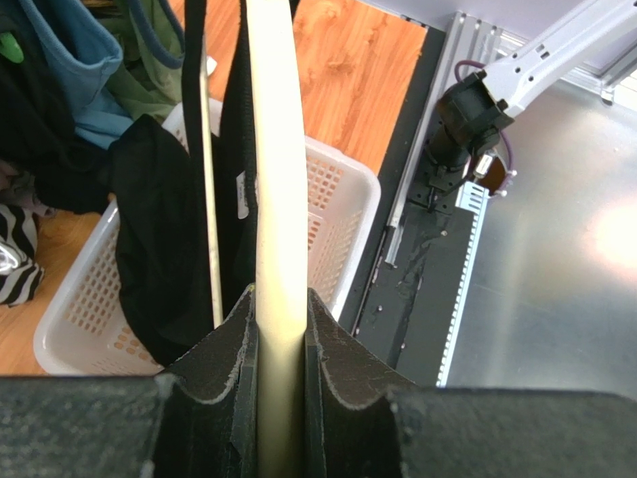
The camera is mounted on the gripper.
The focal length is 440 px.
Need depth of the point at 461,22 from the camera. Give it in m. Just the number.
0.815
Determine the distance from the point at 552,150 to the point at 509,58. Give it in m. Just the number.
0.264
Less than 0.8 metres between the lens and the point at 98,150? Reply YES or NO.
YES
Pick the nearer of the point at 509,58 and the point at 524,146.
point at 509,58
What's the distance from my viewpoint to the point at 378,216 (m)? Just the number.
0.653
